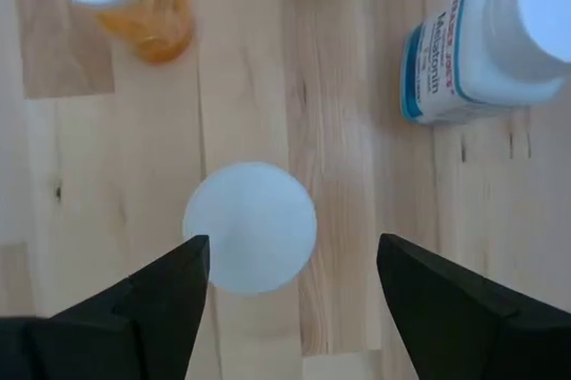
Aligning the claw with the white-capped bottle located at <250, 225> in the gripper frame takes 1.5 centimeters to the left and 0.5 centimeters up.
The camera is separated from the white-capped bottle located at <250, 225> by 11.6 centimeters.
